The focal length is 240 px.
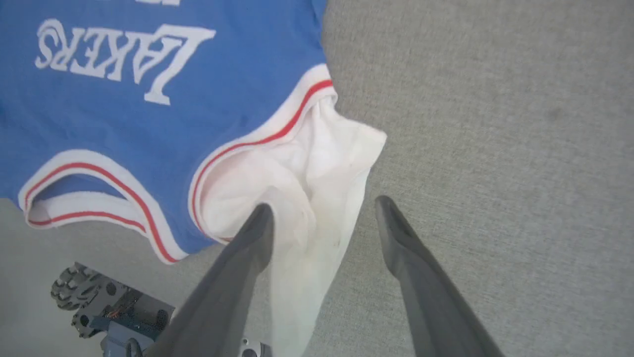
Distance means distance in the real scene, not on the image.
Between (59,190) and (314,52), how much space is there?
23.9cm

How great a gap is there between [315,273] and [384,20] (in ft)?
0.521

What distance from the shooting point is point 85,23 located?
18.8cm

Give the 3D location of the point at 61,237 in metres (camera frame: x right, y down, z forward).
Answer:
(-0.229, 0.054, 0.207)

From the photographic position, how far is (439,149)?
0.469 ft

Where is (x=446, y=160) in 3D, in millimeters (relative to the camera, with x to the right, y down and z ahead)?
(75, -9, 143)

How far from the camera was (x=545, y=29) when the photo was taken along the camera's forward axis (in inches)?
5.24

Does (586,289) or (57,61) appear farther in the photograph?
(57,61)

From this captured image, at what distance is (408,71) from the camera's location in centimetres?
14.5

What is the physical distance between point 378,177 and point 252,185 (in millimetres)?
77

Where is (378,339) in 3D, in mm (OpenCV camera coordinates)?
(38, 103, 152)

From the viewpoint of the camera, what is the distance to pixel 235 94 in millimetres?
161

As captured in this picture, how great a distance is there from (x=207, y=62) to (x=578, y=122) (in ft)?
0.747

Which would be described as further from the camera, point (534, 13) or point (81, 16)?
point (81, 16)

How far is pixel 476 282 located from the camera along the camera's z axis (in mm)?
140

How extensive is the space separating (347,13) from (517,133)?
0.405 feet

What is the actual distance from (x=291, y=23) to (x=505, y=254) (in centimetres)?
18.7

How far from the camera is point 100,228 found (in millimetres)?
196

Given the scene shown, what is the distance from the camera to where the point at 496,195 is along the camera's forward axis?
0.139 m

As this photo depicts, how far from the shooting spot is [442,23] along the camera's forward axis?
14.2 centimetres

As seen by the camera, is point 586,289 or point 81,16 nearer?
point 586,289
